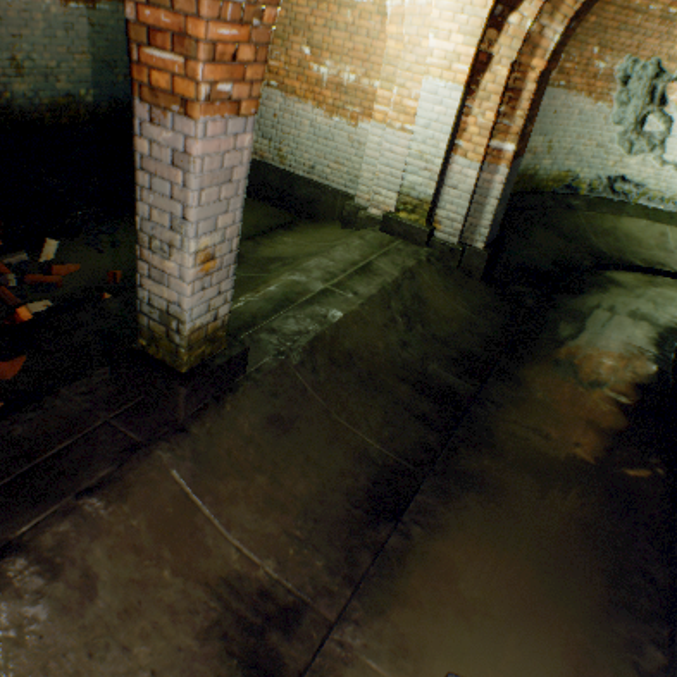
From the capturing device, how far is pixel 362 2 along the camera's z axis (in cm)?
637

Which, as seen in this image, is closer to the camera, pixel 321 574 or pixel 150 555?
pixel 150 555

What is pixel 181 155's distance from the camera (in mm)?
2776

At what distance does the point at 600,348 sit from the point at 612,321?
90cm

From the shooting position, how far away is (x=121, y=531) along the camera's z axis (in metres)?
2.93

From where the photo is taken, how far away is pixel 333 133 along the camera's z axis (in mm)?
7284

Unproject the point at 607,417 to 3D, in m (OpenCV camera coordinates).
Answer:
(2.50, 0.71, 5.15)

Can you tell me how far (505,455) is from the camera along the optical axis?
14.7ft

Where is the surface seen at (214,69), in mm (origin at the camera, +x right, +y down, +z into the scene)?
(-593, -1293, 2540)

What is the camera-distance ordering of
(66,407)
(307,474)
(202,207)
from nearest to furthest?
(202,207) → (66,407) → (307,474)

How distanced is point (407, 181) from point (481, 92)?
129 cm

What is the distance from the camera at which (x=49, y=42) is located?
22.0 feet

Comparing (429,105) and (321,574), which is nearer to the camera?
(321,574)

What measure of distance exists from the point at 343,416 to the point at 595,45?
280 inches

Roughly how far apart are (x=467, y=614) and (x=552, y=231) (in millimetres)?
6937

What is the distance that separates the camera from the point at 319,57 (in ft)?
22.8

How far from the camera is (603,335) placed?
258 inches

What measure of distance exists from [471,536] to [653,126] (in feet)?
27.1

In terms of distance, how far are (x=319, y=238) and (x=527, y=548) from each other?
443cm

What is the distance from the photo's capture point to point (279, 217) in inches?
309

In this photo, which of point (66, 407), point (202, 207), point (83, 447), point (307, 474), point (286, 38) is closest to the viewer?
point (202, 207)

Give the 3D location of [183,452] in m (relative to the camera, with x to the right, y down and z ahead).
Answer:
(-0.91, 0.65, 3.35)

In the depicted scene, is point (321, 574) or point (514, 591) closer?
point (321, 574)
